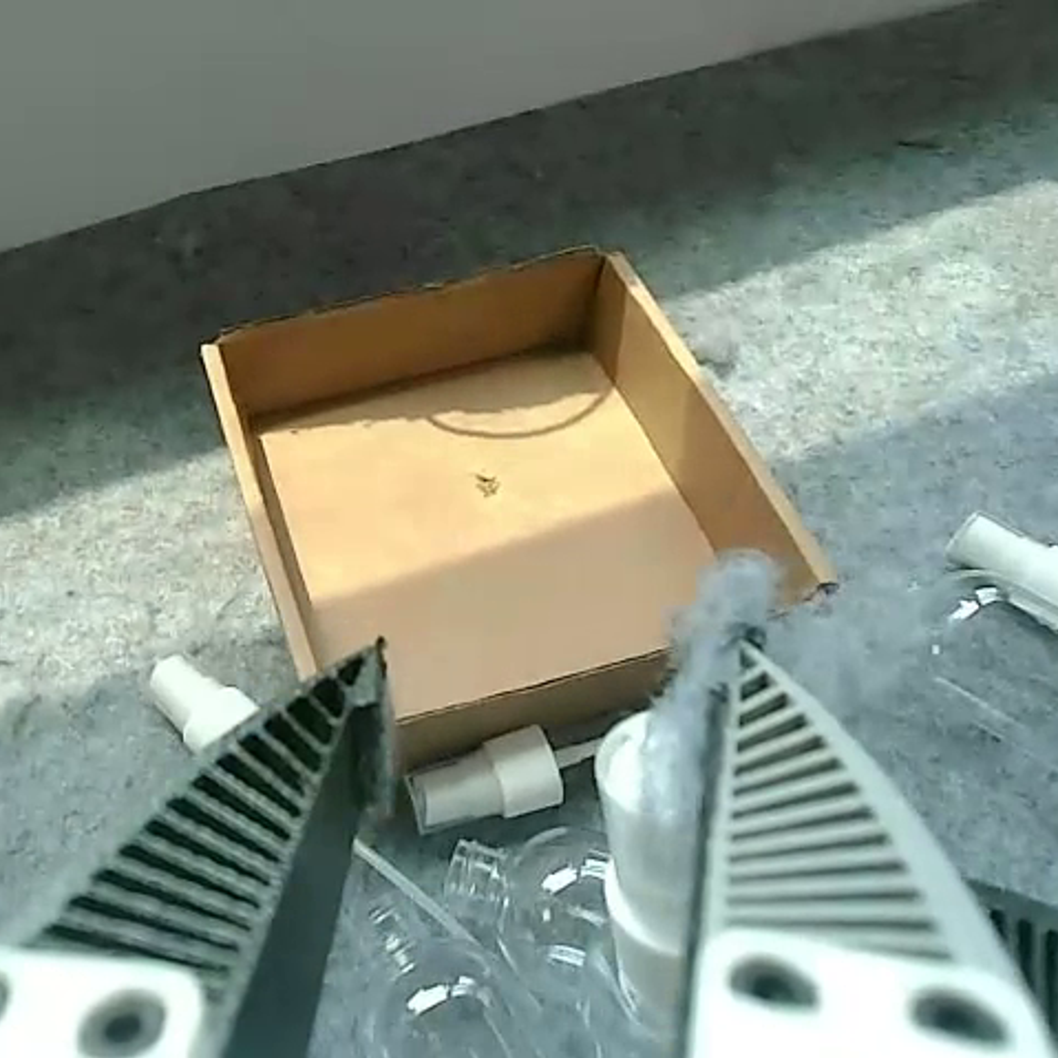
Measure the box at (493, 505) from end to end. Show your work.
Physical span ≈ 15.0 cm
Endpoints: (265, 572), (740, 433)
Span in pixels = √((740 − 265)² + (572 − 433)²) = 495 px
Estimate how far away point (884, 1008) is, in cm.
7.1
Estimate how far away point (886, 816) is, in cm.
9.1
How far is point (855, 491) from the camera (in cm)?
34.3
